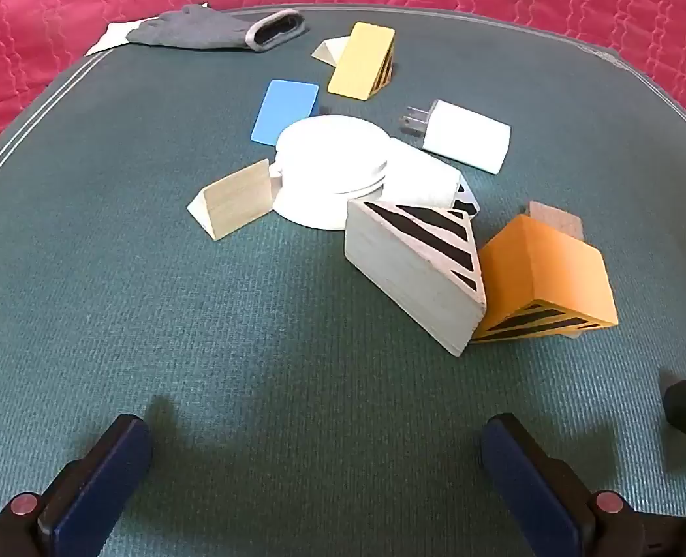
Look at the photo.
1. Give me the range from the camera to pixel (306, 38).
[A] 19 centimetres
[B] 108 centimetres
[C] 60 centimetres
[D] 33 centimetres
[D] 33 centimetres
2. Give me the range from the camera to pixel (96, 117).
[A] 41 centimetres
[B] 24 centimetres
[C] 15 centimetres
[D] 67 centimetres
[B] 24 centimetres
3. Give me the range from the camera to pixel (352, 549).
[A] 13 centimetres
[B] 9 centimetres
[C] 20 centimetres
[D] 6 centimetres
[B] 9 centimetres
